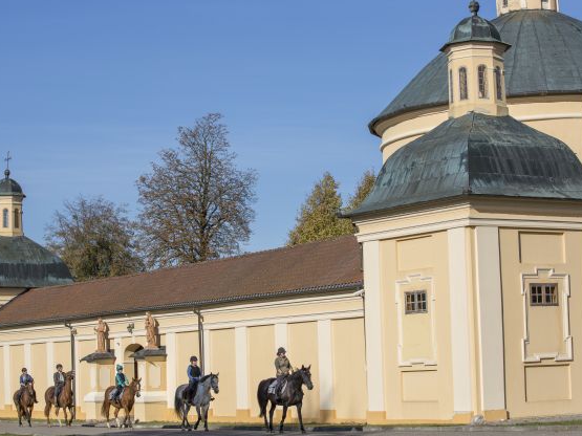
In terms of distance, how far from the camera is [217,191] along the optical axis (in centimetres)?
7225

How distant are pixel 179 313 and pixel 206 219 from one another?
28.2 m

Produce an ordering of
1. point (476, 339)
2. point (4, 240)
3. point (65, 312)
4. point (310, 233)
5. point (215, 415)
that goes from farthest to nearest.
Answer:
point (310, 233) → point (4, 240) → point (65, 312) → point (215, 415) → point (476, 339)

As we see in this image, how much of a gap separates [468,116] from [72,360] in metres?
23.6

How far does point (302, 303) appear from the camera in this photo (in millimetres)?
38474

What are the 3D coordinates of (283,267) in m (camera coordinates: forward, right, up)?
(41.84, -0.24, -1.60)

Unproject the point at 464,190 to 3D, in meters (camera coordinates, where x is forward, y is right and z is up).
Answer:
(30.82, 4.09, 0.66)

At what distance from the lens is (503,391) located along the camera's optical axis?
30772mm

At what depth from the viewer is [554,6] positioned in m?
46.2

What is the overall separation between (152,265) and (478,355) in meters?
43.6

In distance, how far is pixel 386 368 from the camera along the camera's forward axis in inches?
1307

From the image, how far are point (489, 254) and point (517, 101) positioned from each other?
37.8ft

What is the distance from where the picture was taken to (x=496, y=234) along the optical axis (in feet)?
103

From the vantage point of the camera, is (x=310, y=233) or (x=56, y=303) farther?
(x=310, y=233)

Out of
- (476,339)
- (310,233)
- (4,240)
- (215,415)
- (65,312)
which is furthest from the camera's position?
(310,233)

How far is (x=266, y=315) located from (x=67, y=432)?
23.9ft

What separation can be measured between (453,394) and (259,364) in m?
10.4

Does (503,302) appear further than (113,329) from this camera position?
No

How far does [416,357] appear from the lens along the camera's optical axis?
3240 cm

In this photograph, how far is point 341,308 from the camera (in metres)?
36.8

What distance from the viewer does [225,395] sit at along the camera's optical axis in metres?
42.0

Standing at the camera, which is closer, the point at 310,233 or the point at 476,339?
the point at 476,339

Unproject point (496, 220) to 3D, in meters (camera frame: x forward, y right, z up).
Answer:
(31.39, 4.95, -0.06)
